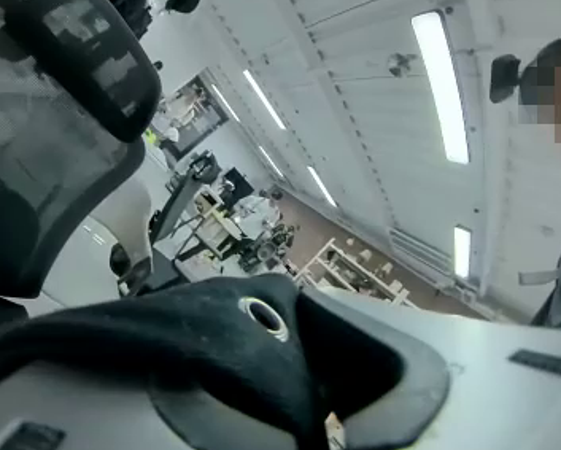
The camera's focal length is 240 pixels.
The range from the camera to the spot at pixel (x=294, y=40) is 2.245 m.
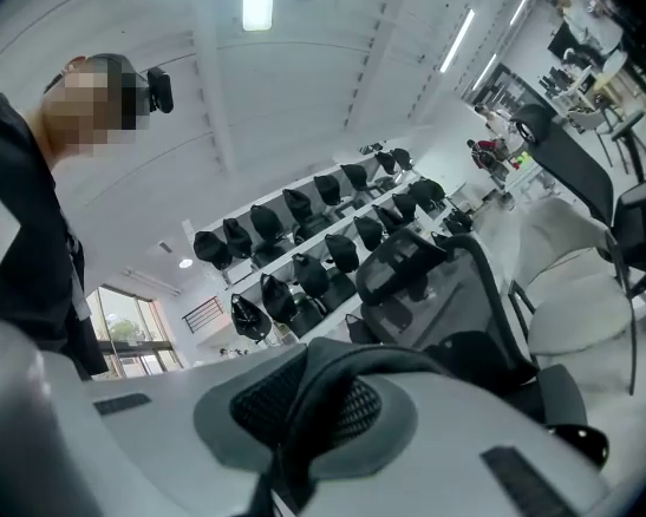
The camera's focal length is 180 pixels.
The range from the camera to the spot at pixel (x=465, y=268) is 0.485 m.
